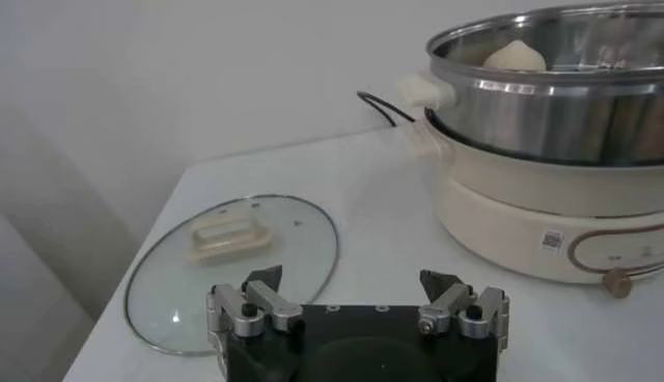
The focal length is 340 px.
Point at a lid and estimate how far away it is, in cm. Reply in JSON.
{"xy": [264, 230], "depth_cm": 45.5}
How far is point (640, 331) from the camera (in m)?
0.304
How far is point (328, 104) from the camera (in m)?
0.696
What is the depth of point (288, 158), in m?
0.687
